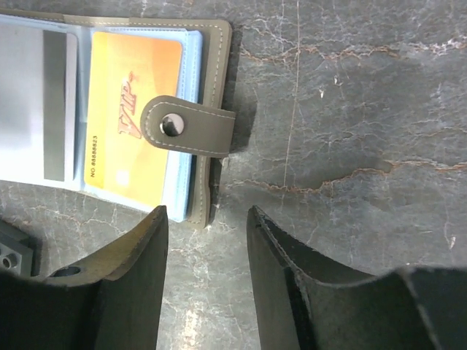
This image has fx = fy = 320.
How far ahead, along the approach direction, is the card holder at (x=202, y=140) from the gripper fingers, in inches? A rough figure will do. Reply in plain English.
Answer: The forward distance from the fingertips along the approach axis to the card holder at (x=202, y=140) is 1 in.
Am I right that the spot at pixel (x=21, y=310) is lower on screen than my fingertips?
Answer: Yes.
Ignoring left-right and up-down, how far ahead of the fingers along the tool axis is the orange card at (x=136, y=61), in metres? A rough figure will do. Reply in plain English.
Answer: In the pointing direction, the distance still to close between the jaws and the orange card at (x=136, y=61) is 0.06 m.
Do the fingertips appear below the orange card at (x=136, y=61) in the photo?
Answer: Yes.
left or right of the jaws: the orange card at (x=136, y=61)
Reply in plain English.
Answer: Aligning the TCP with the orange card at (x=136, y=61) requires a shift to the left.
